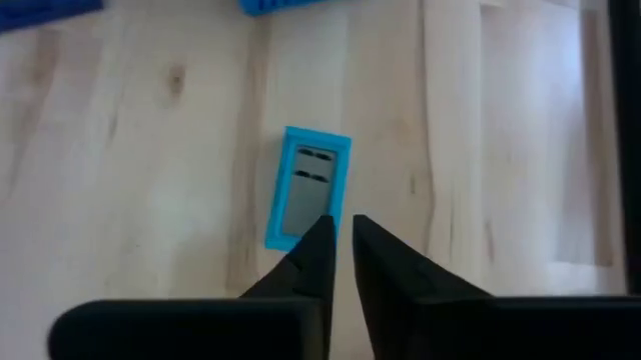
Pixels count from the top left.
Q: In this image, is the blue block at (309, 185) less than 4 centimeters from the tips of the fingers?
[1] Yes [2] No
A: 2
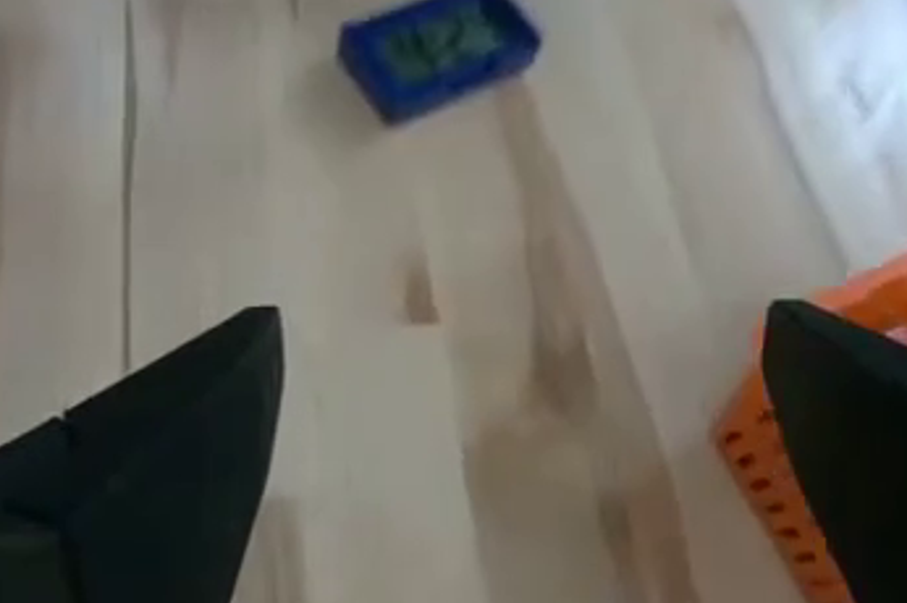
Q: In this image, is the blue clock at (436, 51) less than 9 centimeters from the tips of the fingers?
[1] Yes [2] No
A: 2
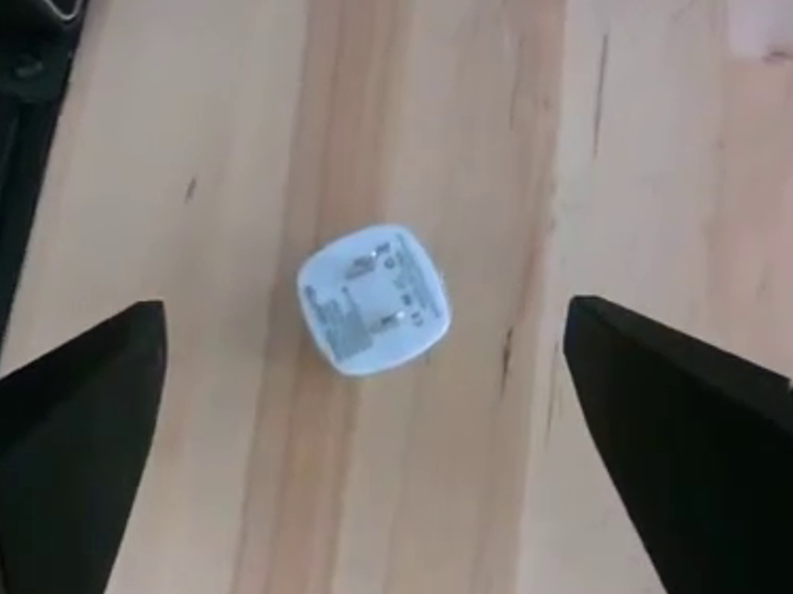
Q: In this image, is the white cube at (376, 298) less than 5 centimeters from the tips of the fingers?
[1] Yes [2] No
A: 1
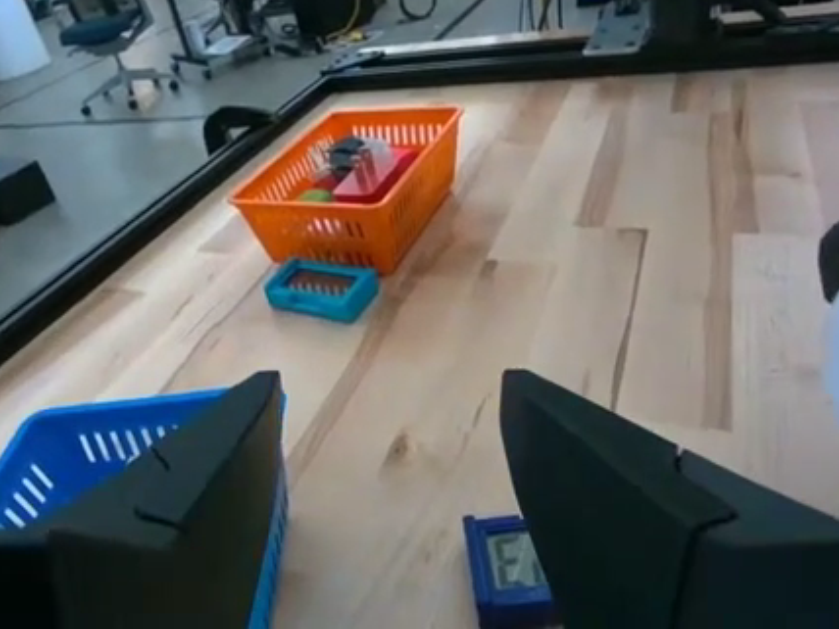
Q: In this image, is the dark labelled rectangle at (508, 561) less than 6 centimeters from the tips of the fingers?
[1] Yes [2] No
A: 2
